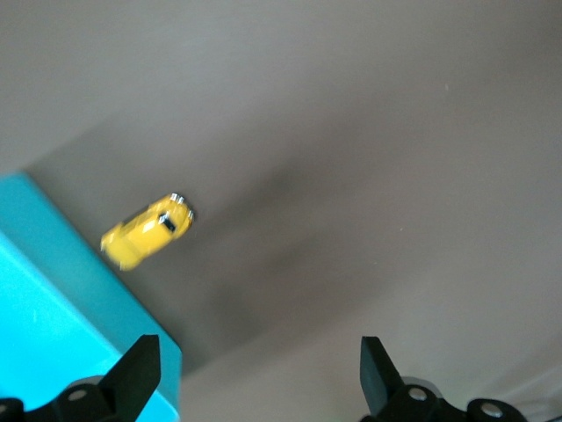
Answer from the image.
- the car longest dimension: 11.1 cm.
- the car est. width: 4.6 cm.
